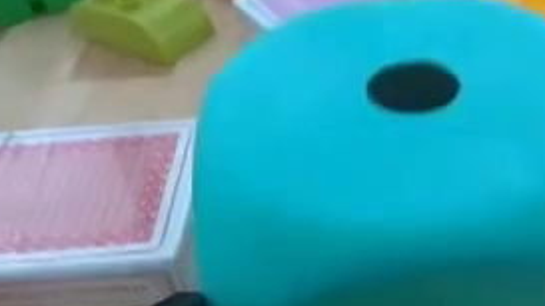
* **shallower of the spot at column 48, row 133 and the cyan die at column 414, row 231:** The cyan die at column 414, row 231
* **camera distance the spot at column 50, row 149 minus the spot at column 252, row 291:** 5.1 inches
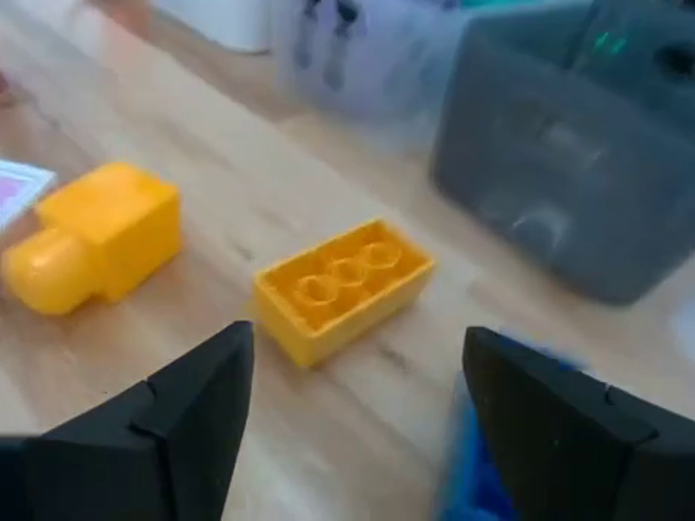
* **shallower of the spot at column 488, row 194 and the yellow brick at column 345, row 287:** The yellow brick at column 345, row 287
* **camera distance the spot at column 536, row 194 minus the spot at column 102, row 174:** 1.9 inches
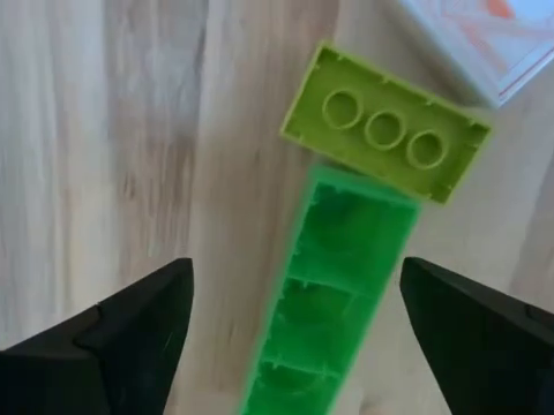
* **shallower of the spot at column 222, row 314 and the spot at column 204, row 112:** The spot at column 204, row 112
